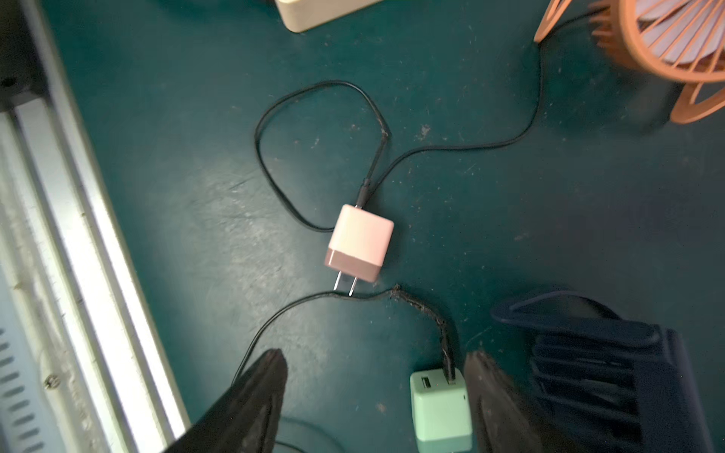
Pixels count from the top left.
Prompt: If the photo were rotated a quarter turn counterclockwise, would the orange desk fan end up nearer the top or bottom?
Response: top

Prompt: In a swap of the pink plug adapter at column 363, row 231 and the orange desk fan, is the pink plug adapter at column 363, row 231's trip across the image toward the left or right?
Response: right

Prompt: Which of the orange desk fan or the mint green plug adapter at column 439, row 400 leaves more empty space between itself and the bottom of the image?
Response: the orange desk fan

